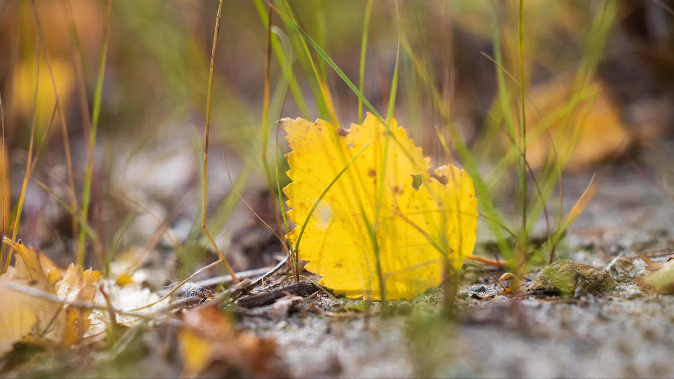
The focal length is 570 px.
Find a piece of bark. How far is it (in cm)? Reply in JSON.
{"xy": [278, 294], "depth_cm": 10.8}
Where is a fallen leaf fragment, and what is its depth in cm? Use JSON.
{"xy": [378, 202], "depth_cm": 10.4}
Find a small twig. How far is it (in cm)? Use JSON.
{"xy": [242, 275], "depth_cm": 13.1}
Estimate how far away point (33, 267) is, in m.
0.105
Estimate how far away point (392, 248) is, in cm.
11.2
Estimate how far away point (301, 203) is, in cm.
11.1
